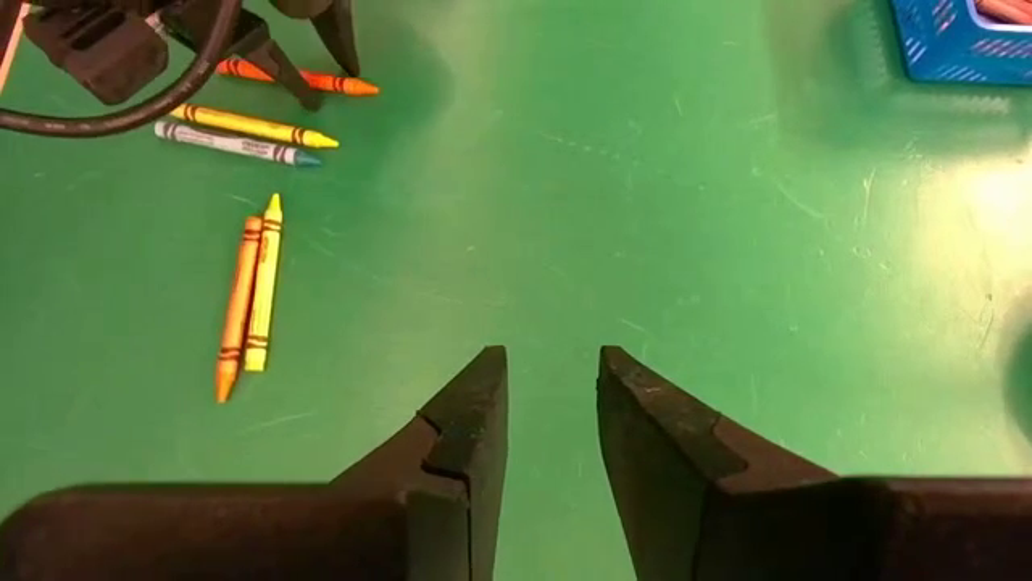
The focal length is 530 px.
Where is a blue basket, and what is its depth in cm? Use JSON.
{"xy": [961, 49], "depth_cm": 29.1}
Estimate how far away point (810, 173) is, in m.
0.303
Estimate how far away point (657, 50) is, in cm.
32.2
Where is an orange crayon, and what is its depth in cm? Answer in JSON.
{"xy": [228, 368], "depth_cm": 24.5}
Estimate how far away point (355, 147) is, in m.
0.290
